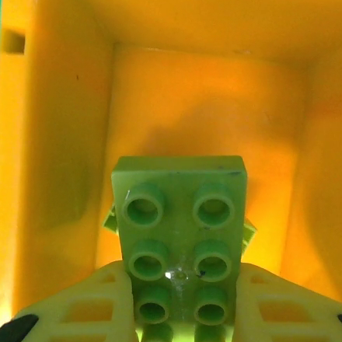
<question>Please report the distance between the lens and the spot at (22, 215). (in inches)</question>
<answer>3.4 in.</answer>
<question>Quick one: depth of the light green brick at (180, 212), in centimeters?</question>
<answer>7.2 cm.</answer>
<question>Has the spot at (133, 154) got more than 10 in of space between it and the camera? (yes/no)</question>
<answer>No.</answer>
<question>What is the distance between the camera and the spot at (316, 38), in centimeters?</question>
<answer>11.8 cm.</answer>
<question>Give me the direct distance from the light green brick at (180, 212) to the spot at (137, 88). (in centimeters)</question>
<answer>9.7 cm.</answer>
